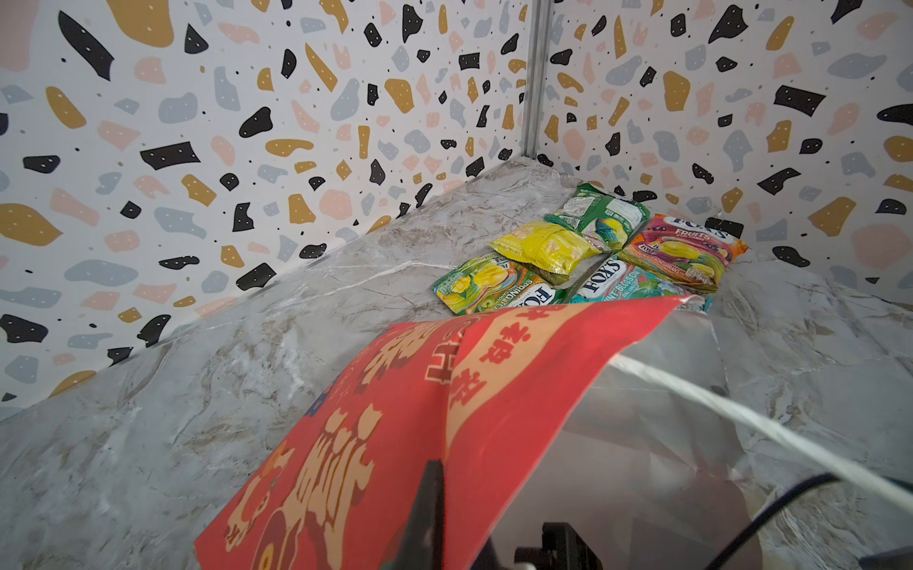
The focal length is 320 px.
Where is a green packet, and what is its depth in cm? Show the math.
Position in the image: (607, 218)
Opposite edges: (568, 199), (633, 234)
Apparent size = sqrt((633 - 568)^2 + (234 - 199)^2) = 74 px
True size: about 12.7 cm
Depth = focal length * true size / apparent size = 320 * 12.7 / 74 = 54.9 cm
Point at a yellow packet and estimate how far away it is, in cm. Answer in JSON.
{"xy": [543, 244], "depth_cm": 47.0}
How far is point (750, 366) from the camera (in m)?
0.376
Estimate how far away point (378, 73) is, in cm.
50.3
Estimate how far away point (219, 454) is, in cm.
33.8
